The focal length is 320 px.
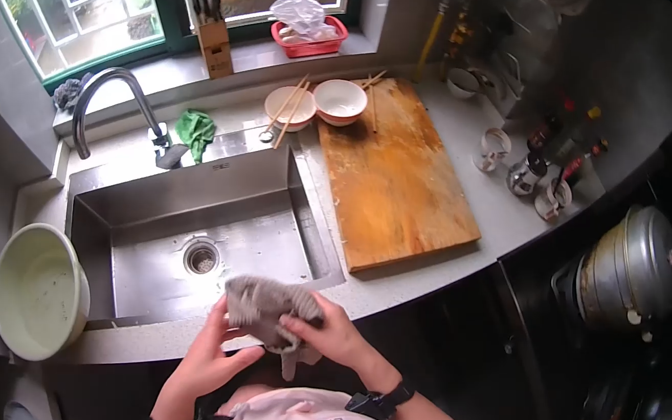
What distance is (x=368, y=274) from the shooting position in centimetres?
65.6

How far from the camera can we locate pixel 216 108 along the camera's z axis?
80.4cm

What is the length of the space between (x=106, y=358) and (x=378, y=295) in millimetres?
606

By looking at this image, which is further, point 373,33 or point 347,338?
point 373,33

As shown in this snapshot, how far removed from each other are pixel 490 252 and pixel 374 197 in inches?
13.14

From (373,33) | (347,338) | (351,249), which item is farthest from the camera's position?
(373,33)

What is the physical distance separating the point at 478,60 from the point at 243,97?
28.05 inches

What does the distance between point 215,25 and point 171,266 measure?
0.667 m

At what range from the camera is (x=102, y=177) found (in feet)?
2.213

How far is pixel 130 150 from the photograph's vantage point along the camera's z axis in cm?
71.4

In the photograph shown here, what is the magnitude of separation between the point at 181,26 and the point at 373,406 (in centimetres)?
95.2

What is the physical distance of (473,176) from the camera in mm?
798

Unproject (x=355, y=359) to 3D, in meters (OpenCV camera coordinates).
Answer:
(0.028, 0.183, 0.354)

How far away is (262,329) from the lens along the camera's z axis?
0.356 metres

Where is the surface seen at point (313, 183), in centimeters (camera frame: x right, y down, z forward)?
(-5.3, -6.4, 74.4)

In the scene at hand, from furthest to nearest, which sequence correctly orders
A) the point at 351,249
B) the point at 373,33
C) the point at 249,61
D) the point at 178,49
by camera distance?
the point at 249,61 → the point at 373,33 → the point at 178,49 → the point at 351,249

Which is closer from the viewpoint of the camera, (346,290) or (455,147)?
(346,290)

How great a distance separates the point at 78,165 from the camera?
0.672 metres

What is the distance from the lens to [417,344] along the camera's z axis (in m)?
1.280

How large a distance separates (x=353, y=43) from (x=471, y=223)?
63.8cm

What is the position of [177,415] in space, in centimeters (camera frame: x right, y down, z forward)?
(-17.3, 24.7, 27.4)

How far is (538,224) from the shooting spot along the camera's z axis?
763 millimetres

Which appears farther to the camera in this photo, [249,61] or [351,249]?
[249,61]
